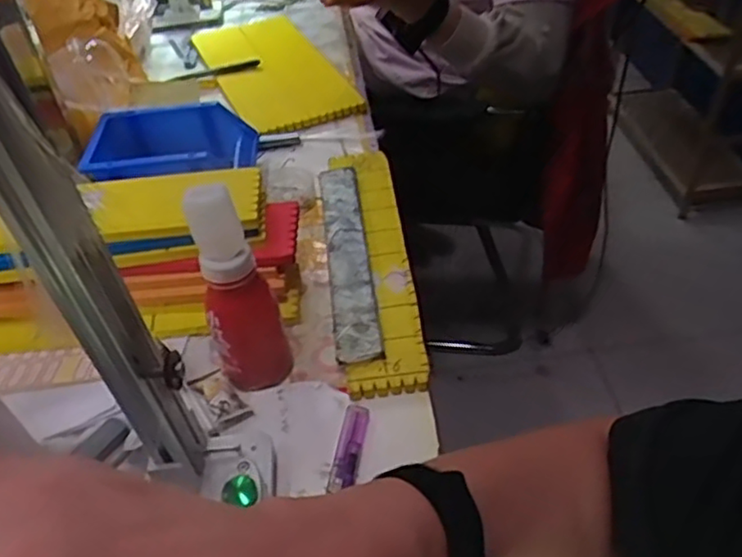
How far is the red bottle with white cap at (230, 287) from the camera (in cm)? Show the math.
Endpoints: (204, 185), (262, 389)
Physical size ≈ 16.4 cm
Size in pixels = √((262 − 204)² + (389 − 185)²) = 212 px
Focal length ≈ 660 px
Distance from the camera = focal length × physical size / size in pixels = 660 × 16.4 / 212 = 51.1 cm
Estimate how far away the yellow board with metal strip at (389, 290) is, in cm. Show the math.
Endpoints: (360, 154), (390, 394)
Physical size ≈ 23.8 cm
Size in pixels = √((390 − 360)² + (394 − 154)²) = 242 px
Distance from the camera = focal length × physical size / size in pixels = 660 × 23.8 / 242 = 64.9 cm
